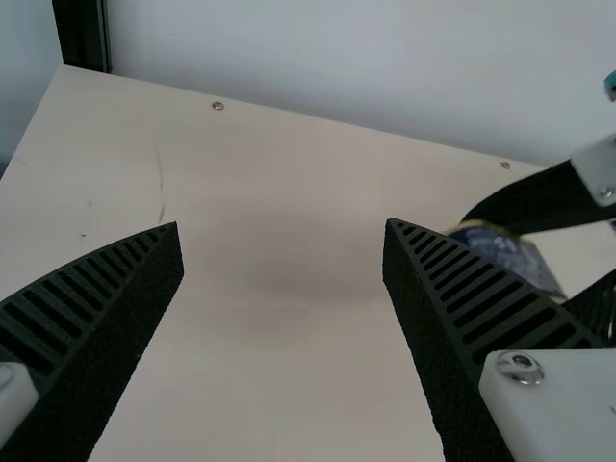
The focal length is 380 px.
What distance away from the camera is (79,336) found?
8.2 centimetres

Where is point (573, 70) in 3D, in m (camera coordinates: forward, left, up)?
(0.529, -0.378, 0.220)

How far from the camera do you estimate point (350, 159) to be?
470 millimetres

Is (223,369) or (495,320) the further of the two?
(223,369)

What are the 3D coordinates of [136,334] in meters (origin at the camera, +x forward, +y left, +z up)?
(0.104, 0.048, -0.031)

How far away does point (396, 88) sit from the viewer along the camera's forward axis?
20.61 inches

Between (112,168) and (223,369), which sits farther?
(112,168)

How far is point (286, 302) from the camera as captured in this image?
1.067 ft

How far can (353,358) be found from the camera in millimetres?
316

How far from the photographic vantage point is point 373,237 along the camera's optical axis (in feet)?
1.33

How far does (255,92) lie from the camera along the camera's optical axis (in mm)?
504

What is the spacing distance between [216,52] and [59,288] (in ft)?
1.41

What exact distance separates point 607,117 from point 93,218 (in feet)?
2.47

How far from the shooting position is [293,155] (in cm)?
43.8

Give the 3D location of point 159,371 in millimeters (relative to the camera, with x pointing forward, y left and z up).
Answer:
(261, 104, -102)

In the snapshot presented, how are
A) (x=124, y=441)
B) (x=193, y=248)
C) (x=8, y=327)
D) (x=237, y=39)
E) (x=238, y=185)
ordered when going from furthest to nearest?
(x=237, y=39), (x=238, y=185), (x=193, y=248), (x=124, y=441), (x=8, y=327)

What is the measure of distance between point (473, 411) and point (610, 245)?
0.64 metres

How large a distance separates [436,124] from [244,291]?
0.42 meters

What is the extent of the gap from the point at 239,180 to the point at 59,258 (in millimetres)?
174

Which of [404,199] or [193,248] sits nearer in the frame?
[193,248]

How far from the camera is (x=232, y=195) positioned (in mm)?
374

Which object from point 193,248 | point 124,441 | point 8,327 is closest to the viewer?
point 8,327

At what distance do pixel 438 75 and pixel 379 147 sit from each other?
0.433 feet
